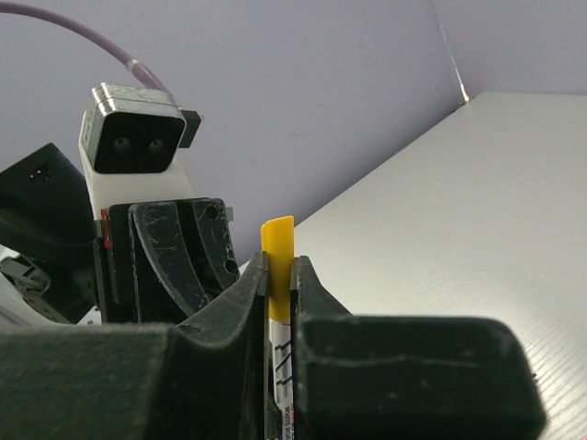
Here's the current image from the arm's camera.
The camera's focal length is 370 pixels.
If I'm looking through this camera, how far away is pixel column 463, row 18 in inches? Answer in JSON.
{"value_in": 27.6}
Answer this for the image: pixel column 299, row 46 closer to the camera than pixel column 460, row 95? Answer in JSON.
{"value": true}
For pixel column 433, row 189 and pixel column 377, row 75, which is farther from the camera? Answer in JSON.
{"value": "pixel column 377, row 75"}
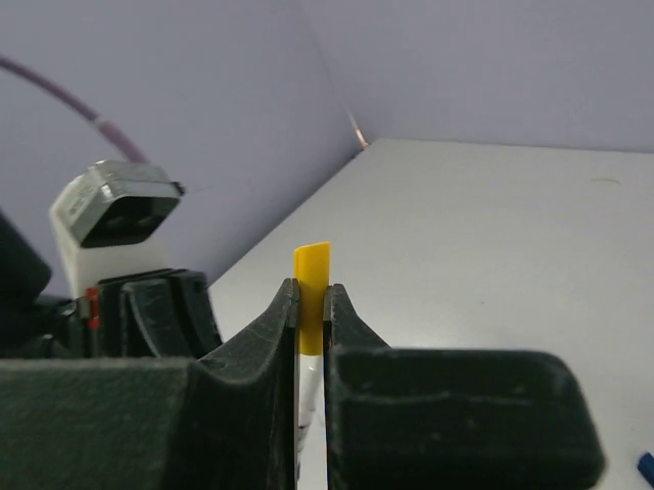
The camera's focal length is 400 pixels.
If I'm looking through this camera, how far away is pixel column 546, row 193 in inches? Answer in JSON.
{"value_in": 22.3}
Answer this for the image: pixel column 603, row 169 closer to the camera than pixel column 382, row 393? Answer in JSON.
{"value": false}
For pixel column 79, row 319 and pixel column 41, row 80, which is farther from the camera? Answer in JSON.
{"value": "pixel column 41, row 80"}
